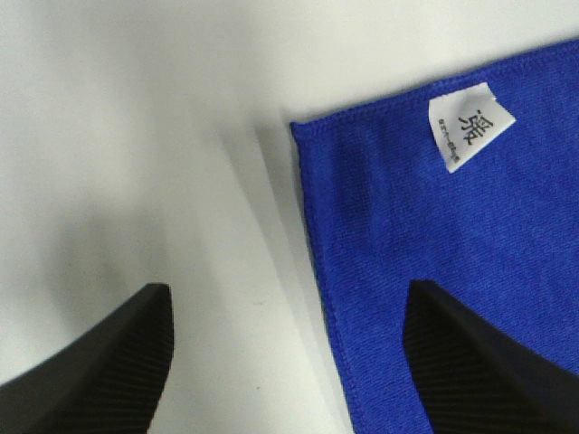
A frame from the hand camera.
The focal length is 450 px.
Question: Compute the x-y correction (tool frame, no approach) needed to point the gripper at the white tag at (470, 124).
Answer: right: 6.6 centimetres, up: 4.0 centimetres

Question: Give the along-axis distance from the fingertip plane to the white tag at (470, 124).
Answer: 5.5 centimetres

